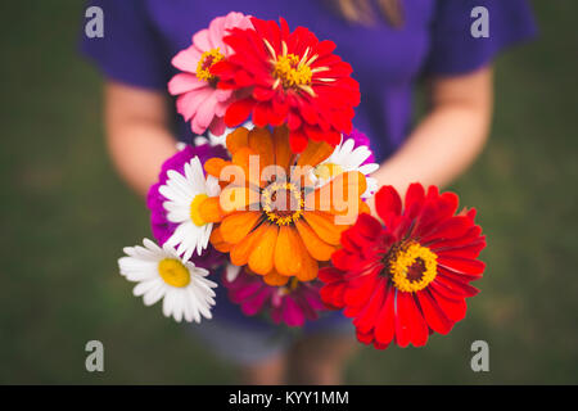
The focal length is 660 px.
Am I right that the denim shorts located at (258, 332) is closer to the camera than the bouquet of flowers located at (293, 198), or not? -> no
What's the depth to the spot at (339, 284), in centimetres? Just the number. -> 36.3
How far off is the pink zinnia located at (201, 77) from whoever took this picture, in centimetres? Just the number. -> 37.5
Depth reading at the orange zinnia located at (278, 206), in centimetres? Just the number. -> 36.8
